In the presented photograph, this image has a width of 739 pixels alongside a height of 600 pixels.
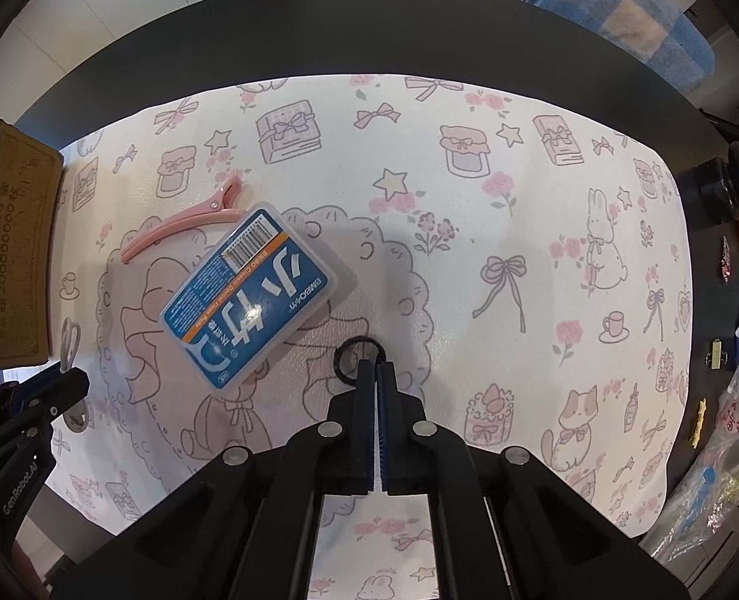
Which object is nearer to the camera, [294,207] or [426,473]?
[426,473]

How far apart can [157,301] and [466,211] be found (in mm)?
189

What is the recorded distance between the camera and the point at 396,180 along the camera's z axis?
15.5cm

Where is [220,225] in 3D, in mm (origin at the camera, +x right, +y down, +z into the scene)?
(-84, -42, 152)

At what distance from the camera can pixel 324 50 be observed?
0.157 metres

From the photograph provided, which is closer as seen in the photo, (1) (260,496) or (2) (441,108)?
(1) (260,496)

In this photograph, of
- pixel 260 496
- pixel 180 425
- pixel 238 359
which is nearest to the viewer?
pixel 260 496

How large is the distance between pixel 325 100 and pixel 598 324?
22.7 centimetres

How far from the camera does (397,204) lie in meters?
0.154

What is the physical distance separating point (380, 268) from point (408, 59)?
0.152m

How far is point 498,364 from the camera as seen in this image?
6.04 inches

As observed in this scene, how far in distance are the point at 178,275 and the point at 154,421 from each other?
98 mm

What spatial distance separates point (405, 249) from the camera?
154 millimetres

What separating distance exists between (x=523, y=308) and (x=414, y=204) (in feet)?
0.276

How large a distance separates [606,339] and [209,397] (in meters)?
0.253

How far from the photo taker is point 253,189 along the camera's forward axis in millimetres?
153

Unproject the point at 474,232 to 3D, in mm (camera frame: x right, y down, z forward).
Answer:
(58, -37, 155)

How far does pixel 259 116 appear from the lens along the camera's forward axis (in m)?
0.154

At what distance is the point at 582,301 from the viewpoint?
0.156 m

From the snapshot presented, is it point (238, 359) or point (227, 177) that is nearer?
point (238, 359)

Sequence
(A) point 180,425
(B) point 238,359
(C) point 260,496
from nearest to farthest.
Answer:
(C) point 260,496, (B) point 238,359, (A) point 180,425

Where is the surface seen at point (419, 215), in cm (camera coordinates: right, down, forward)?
(2.7, -4.5, 15.4)

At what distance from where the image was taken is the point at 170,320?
0.121m
